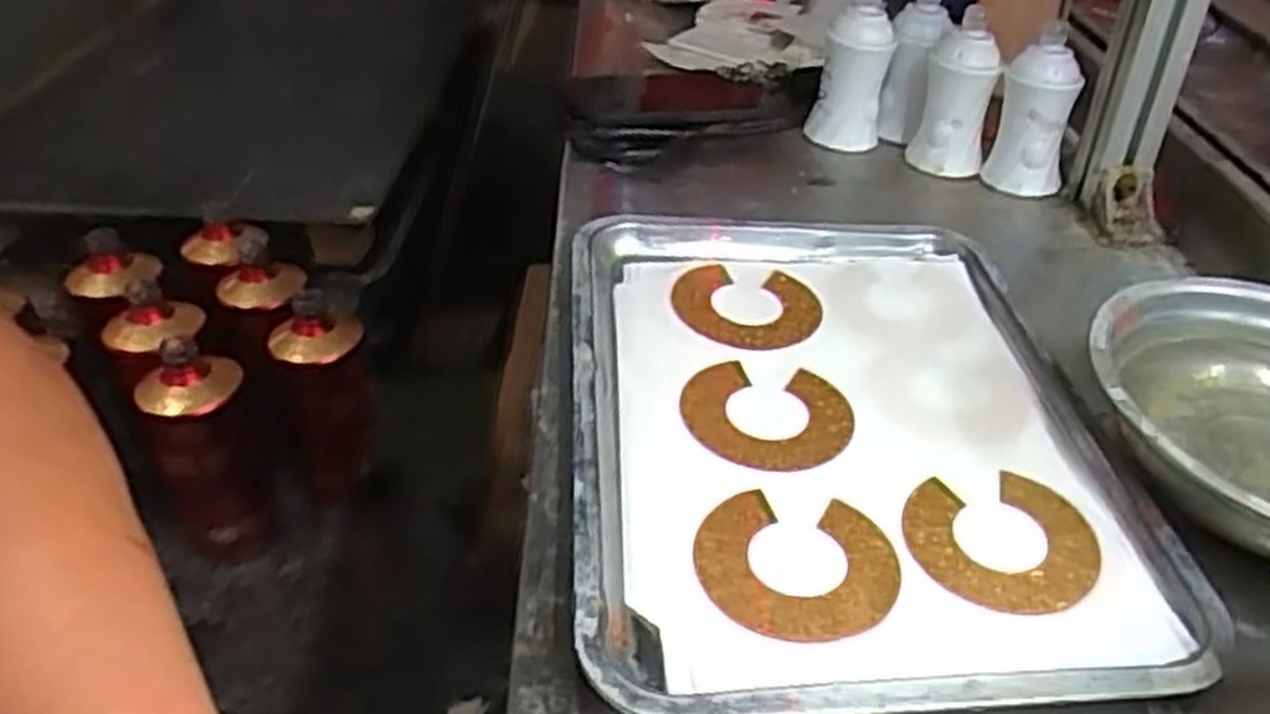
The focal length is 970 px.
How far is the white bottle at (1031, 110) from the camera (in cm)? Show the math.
Endpoints: (1057, 20), (1015, 196)
True span ≈ 13.3 cm
Span in pixels = √((1057 − 1015)² + (196 − 20)²) = 181 px
Distance from the camera = focal length × true span ÷ span in pixels = 970 × 13.3 ÷ 181 = 71.3 cm
